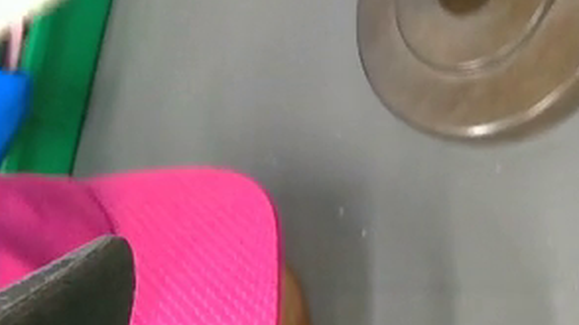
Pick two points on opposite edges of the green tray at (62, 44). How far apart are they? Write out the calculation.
Physical size ≈ 5.9 cm
Edges: (25, 44), (97, 62)
Size in the image = √((97 - 25)² + (62 - 44)²) = 74 px
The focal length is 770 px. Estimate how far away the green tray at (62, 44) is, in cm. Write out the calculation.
Depth = focal length × physical size / size in the image = 770 × 5.9 / 74 = 61.4 cm
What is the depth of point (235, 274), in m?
0.313
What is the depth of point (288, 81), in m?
0.480
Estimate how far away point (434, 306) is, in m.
0.383
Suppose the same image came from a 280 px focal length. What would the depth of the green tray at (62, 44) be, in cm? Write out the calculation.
Depth = focal length × physical size / size in the image = 280 × 5.9 / 74 = 22.3 cm
